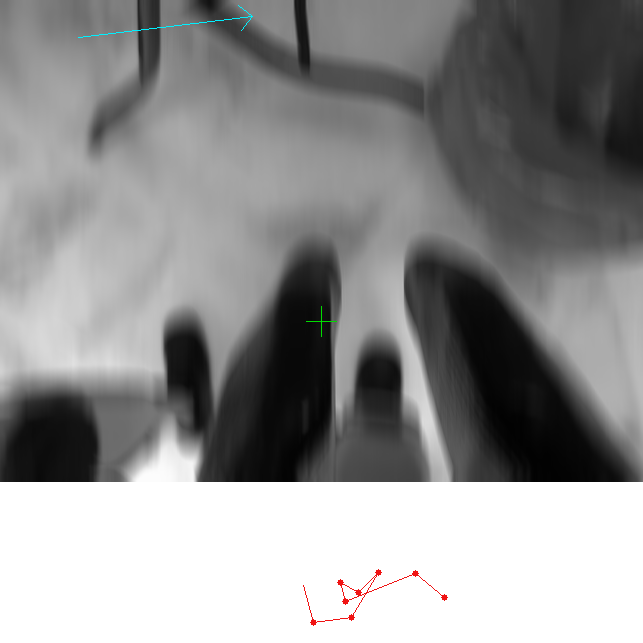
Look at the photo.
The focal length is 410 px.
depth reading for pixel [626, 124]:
51 centimeters
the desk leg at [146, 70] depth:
56 centimeters
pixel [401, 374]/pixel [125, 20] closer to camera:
Pixel [401, 374]
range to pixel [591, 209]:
37 centimeters
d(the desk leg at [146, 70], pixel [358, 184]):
36 centimeters
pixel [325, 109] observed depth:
71 centimeters
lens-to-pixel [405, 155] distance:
68 centimeters
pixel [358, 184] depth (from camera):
68 centimeters
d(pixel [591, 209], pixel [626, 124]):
23 centimeters
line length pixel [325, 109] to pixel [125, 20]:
48 centimeters
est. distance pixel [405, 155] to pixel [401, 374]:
35 centimeters
